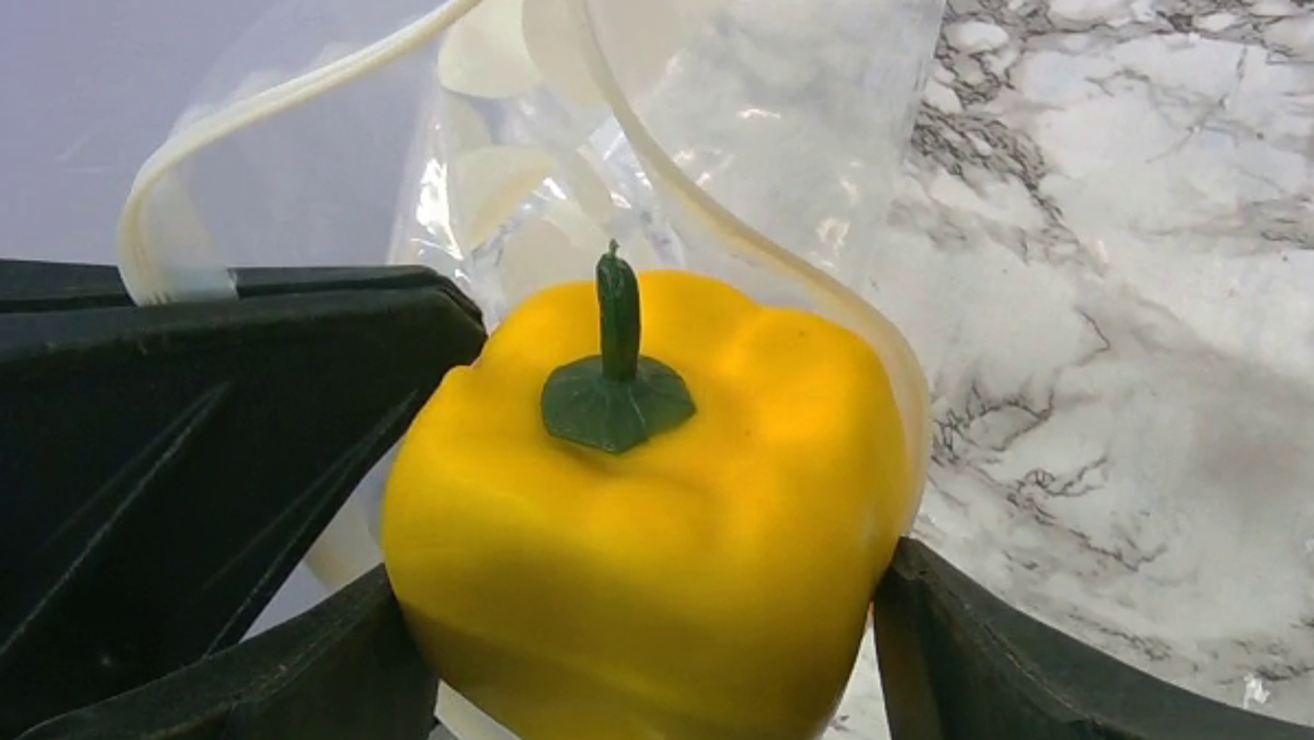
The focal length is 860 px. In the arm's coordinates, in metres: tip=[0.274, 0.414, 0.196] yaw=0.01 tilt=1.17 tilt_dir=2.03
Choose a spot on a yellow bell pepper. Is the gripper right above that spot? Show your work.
Yellow bell pepper: at (655, 557)
Where the gripper would land: (1097, 548)
Offset right in the image ≈ 0.034 m (as if seen from straight overhead; perspective puts the point's pixel left of the landing spot)
Offset up in the image ≈ 0.001 m
Image right, in the arm's axes = (cos(yaw), sin(yaw)) = (cos(0.01), sin(0.01)) = (1.000, 0.010)
Image up, in the arm's axes = (-sin(yaw), cos(yaw)) = (-0.010, 1.000)
Move = offset right × image right + offset up × image up = 0.034 × (1.000, 0.010) + 0.001 × (-0.010, 1.000) = (0.034, 0.001) m
Goal = tip + move = (0.274, 0.414) + (0.034, 0.001) = (0.308, 0.415) m
Distance to move = √(0.034² + 0.001²) = 0.034 m
Lined up (within 0.02 m)? 0.034 ≥ 0.02, so no
